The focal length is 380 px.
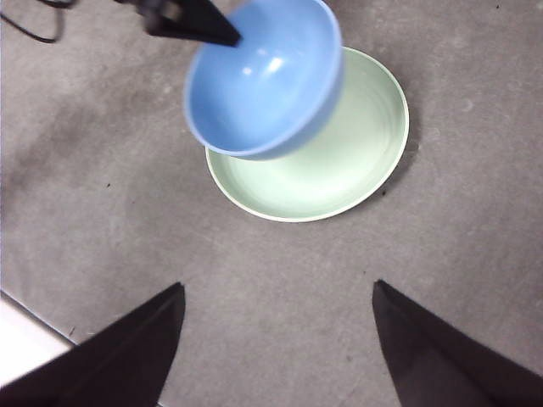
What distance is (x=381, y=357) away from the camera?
11.95 inches

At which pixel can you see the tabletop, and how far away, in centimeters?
[476, 270], 31.1 centimeters

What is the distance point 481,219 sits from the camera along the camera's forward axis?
1.070 ft

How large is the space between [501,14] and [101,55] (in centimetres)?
48.8

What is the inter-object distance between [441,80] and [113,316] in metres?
0.40

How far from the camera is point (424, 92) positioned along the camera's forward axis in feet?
1.26

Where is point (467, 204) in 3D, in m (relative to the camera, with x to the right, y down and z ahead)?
(0.164, 0.002, 0.333)

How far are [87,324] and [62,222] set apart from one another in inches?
4.88

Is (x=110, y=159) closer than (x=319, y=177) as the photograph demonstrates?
No

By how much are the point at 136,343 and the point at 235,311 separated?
0.870 ft

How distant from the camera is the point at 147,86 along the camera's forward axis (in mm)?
480

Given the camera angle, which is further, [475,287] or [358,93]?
[358,93]

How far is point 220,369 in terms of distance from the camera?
329 millimetres

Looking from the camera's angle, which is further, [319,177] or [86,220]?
[86,220]

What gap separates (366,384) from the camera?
299mm

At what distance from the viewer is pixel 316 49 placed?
0.32 metres

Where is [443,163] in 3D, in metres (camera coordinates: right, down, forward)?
(0.152, -0.036, 0.353)

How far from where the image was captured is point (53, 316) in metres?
0.39
